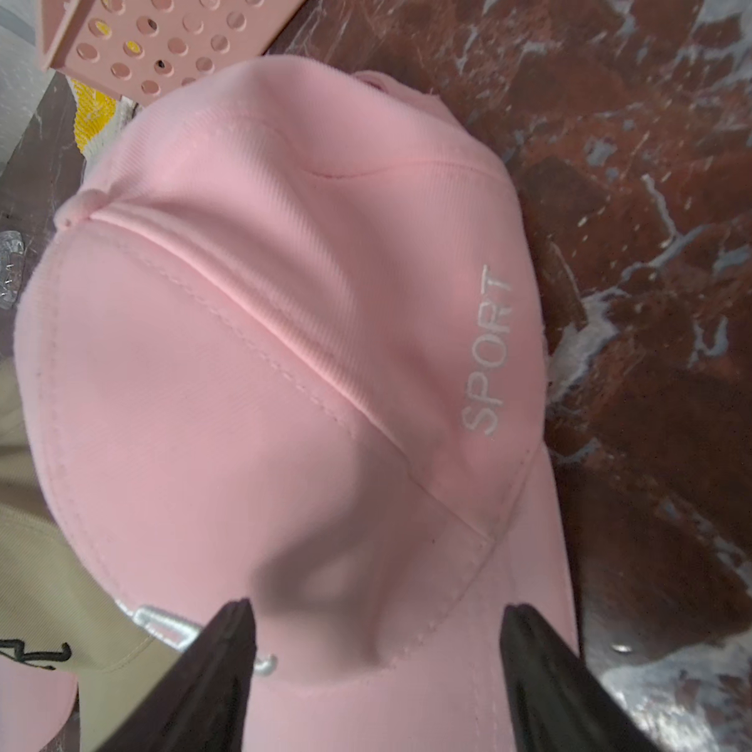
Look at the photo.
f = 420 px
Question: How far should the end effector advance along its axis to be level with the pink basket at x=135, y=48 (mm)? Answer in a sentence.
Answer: The approach depth from the fingertips to the pink basket at x=135, y=48 is about 206 mm.

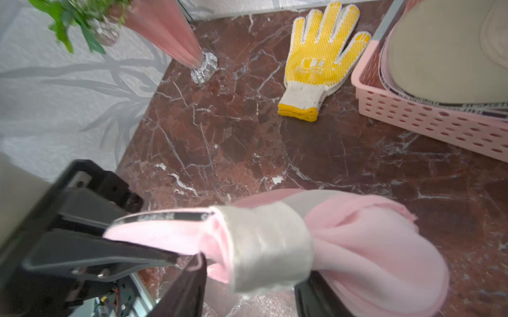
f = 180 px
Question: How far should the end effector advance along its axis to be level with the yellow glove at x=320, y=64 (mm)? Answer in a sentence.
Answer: The approach depth from the fingertips to the yellow glove at x=320, y=64 is about 321 mm.

